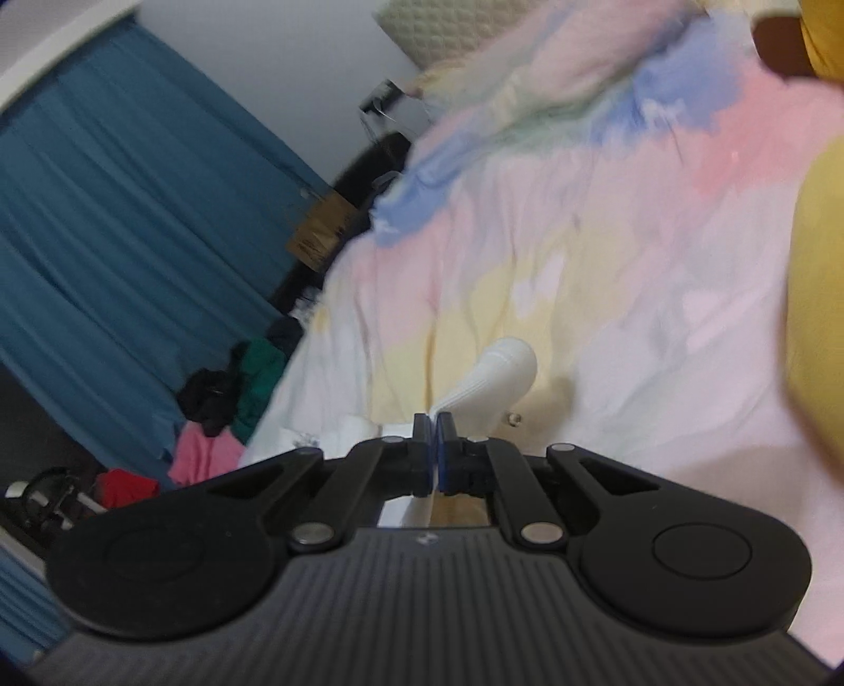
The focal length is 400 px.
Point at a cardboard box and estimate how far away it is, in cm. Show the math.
Location: (315, 239)
Endpoints: (300, 260), (342, 197)
Size in the image = √((342 - 300)² + (260 - 197)²) = 76 px
Actual size ≈ 26.6 cm
Distance from the camera = focal length × actual size / size in the image = 400 × 26.6 / 76 = 140.0 cm
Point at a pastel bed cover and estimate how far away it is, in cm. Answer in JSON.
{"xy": [599, 203], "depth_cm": 34.2}
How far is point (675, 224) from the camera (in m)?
0.26
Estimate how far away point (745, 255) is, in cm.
20.3
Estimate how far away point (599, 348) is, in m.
0.26
